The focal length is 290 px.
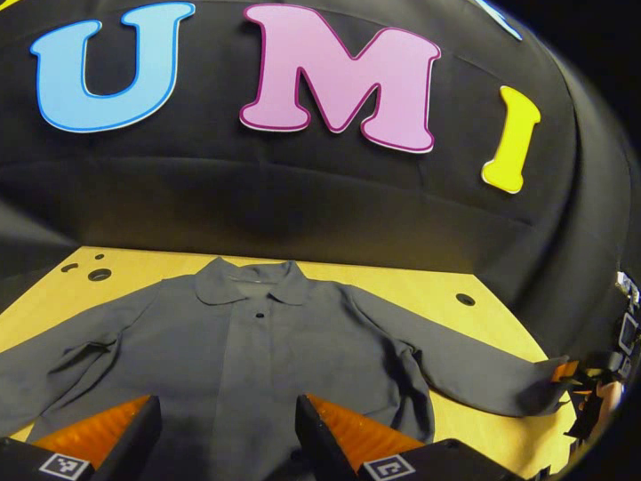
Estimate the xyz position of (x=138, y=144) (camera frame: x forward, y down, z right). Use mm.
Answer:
(413, -213, -309)

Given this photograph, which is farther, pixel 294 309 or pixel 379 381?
pixel 294 309

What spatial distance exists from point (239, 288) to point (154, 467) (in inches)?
15.30

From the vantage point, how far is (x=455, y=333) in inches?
16.60

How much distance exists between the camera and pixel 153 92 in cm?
36.2

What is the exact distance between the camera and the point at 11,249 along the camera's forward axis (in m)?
0.409

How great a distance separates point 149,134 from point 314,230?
385mm

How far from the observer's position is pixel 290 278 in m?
0.569

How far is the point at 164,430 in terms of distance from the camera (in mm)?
204

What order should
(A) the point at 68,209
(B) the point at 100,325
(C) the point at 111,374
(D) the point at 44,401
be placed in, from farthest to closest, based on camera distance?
(A) the point at 68,209, (B) the point at 100,325, (C) the point at 111,374, (D) the point at 44,401

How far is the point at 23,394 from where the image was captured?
0.490ft

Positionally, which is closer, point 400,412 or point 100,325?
point 400,412

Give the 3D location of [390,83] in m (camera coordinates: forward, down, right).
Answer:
(0.419, -0.308, 0.148)

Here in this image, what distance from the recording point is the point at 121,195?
0.469m

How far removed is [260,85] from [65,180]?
0.456m

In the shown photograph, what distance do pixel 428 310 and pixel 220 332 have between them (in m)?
0.419

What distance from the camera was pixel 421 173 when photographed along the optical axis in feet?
1.744

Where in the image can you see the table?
(462, 432)
